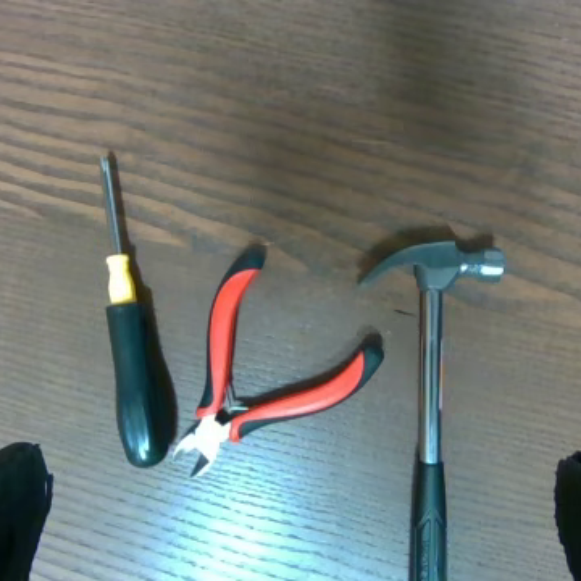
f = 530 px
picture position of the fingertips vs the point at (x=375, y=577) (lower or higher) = higher
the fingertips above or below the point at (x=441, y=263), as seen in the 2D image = below
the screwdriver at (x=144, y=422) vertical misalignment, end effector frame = 0.086 meters down
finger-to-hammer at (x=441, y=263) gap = 0.169 meters
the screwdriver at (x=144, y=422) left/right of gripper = left
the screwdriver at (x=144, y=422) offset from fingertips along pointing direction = 0.116 meters
